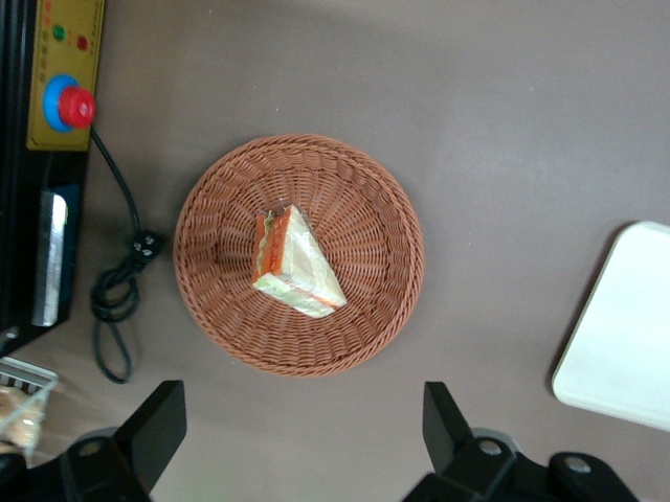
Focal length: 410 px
### Let me know the depth of the sandwich. (Unit: mm)
409

### I'm curious how wide the basket @ <361, 214> is. (Unit: mm)
289

### Can you estimate how long the sandwich is in mm?
143

